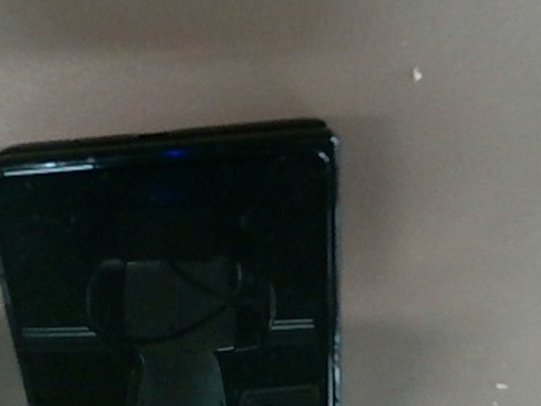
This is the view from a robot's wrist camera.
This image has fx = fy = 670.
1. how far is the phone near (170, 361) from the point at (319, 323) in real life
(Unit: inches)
1.3 inches
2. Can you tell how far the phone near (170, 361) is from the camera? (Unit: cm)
14.7 centimeters
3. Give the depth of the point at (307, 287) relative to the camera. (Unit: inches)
5.7 inches
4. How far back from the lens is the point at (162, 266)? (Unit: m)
0.138 meters
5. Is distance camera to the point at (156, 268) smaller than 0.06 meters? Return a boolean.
false
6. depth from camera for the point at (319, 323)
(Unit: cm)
14.7 centimeters
